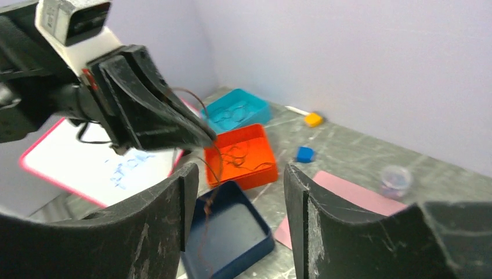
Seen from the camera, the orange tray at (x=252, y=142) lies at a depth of 0.79 m.
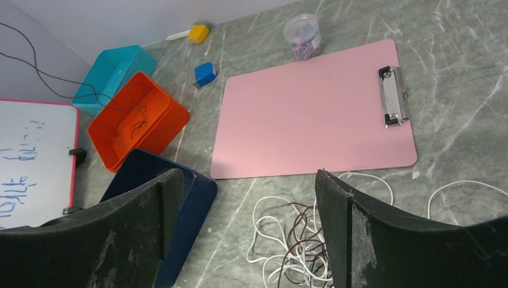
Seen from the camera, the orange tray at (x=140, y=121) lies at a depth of 0.61 m.
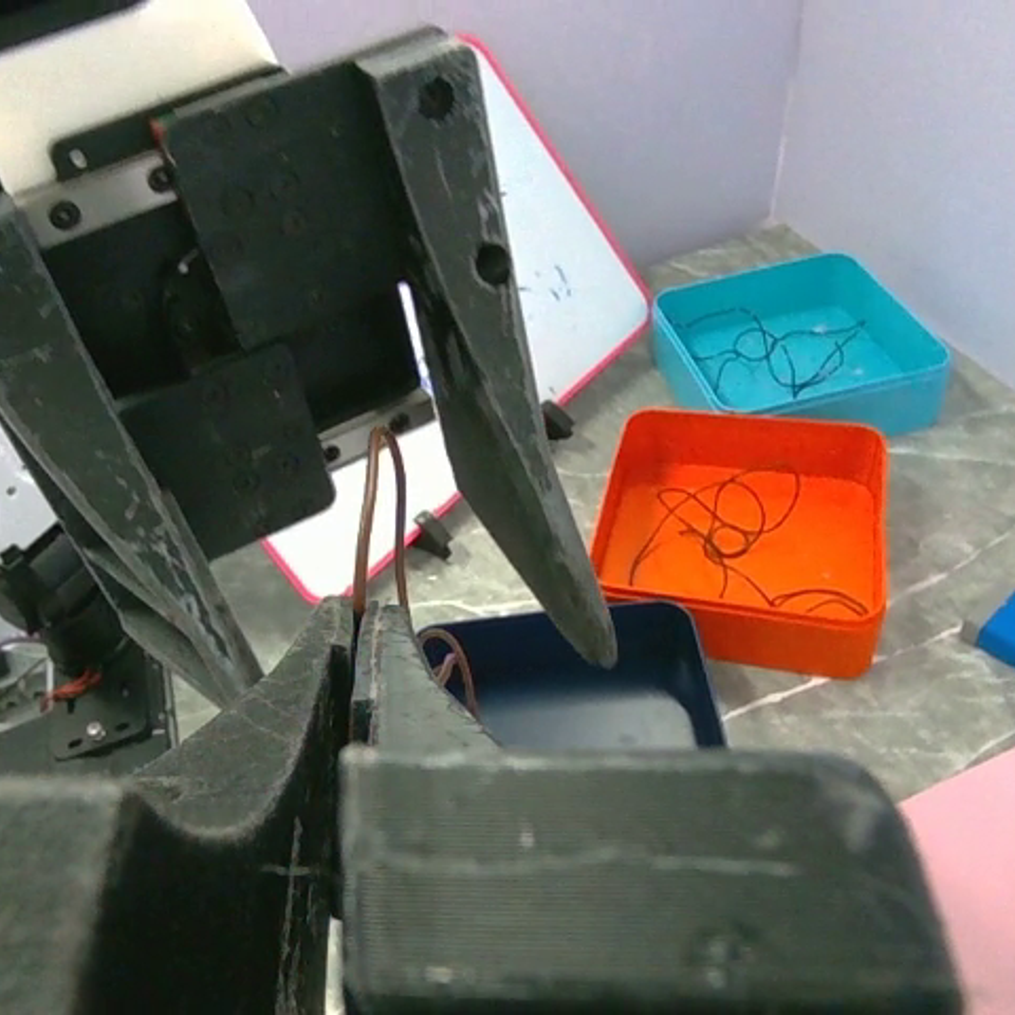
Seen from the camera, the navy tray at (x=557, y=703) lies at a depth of 0.61 m.
